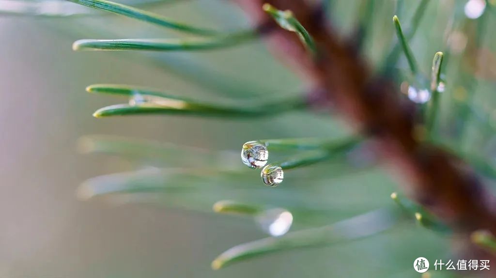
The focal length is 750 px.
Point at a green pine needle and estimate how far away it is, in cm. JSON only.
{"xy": [310, 237], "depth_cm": 9.9}
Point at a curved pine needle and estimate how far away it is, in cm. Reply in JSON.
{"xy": [181, 105], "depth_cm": 8.4}
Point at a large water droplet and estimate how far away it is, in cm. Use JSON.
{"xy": [274, 221], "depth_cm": 11.0}
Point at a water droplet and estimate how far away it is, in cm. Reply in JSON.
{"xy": [156, 101], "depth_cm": 8.7}
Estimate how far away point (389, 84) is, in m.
0.098
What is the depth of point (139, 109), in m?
0.079
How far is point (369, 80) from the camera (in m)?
0.098
